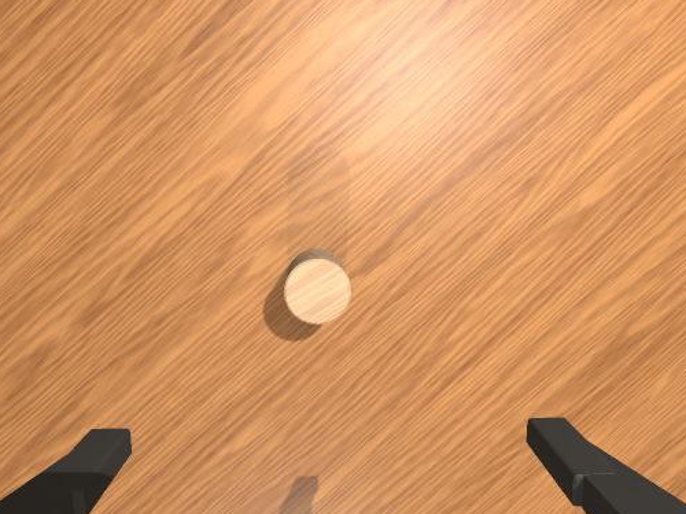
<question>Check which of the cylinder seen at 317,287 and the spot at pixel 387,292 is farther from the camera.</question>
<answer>My answer is the spot at pixel 387,292.</answer>
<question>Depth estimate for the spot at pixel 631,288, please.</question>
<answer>Estimated at 34.3cm.</answer>
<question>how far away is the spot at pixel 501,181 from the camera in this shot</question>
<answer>Its depth is about 32.5cm.</answer>
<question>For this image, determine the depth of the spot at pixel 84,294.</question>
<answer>I'd say 31.6cm.</answer>
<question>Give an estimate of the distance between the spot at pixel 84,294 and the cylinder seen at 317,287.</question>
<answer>roughly 15.6cm</answer>
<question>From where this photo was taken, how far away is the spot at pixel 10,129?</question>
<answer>Close to 29.9cm.</answer>
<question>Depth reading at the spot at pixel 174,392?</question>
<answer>The depth is 33.0cm.</answer>
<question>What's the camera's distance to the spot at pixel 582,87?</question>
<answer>Its depth is about 32.0cm.</answer>
